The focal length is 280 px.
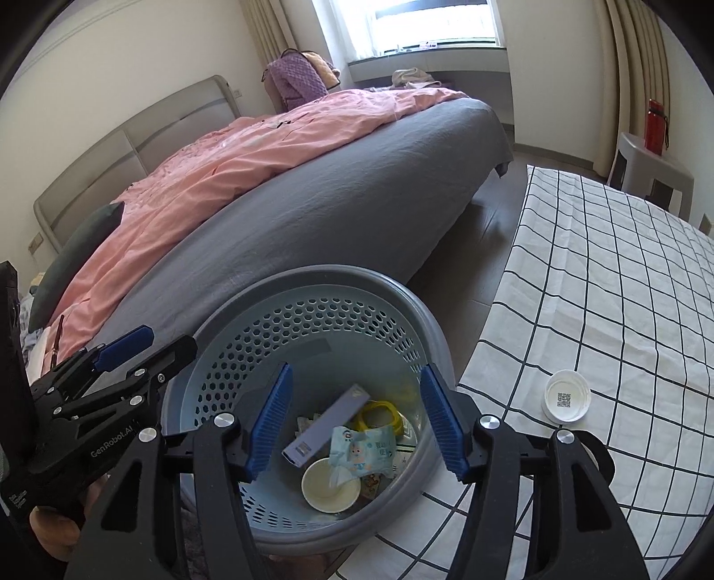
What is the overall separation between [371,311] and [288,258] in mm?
153

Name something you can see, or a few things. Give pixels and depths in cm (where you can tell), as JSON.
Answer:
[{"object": "stool", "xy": [661, 174]}, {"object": "paper cup", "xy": [325, 490], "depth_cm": 28.2}, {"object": "yellow ring", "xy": [377, 412]}, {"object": "red bottle", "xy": [656, 121]}, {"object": "white lid", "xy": [565, 396], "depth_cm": 14.7}, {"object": "pale green packet", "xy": [363, 448]}]

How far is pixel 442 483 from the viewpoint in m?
0.134

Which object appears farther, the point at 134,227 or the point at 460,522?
the point at 134,227

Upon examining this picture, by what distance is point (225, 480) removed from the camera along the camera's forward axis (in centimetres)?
5.0

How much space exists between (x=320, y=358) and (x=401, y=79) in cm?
215.4

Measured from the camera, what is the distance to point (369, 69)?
5.765 feet

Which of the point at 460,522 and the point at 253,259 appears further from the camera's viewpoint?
the point at 253,259

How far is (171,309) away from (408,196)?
17.86 inches

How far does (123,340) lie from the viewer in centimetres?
14.9

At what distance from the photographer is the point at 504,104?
149.1cm

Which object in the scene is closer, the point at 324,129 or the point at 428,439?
the point at 428,439

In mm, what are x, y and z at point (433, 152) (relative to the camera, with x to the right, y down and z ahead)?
(172, -331, 538)

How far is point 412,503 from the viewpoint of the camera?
127 millimetres

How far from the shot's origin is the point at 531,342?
0.600 ft

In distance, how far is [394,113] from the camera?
57.4cm

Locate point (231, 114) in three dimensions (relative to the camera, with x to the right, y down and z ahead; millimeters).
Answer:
(-1058, -1547, 1738)

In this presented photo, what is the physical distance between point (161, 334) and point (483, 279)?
2.922 ft
